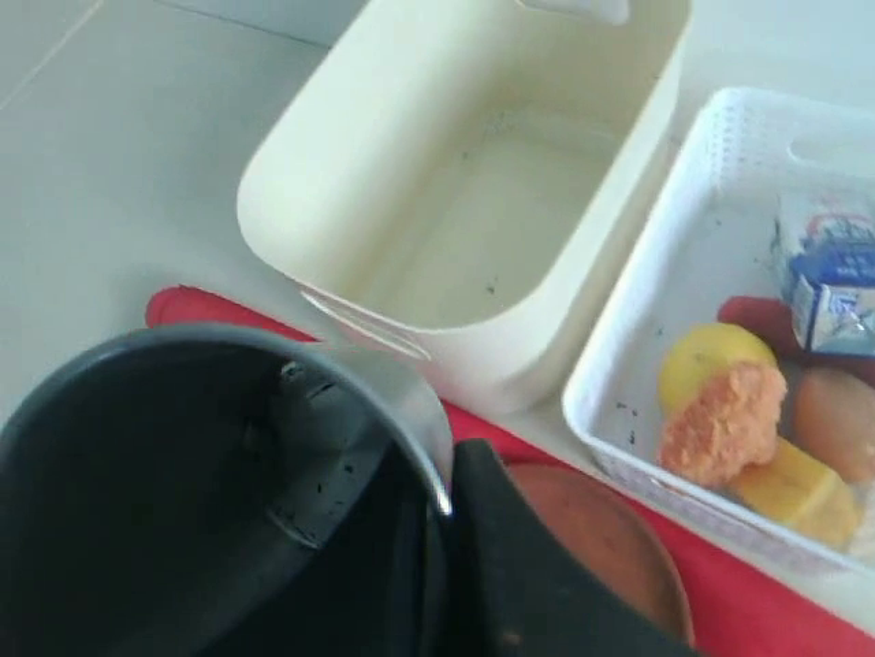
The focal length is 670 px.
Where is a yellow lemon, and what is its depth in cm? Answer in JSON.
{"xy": [712, 348], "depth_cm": 33.7}
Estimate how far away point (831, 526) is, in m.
0.295
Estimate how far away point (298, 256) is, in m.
0.391
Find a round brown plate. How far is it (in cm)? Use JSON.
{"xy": [596, 527], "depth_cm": 35.4}
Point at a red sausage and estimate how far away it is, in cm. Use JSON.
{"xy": [767, 318], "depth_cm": 36.0}
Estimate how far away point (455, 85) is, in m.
0.478
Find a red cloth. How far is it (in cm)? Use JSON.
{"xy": [748, 615], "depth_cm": 32.0}
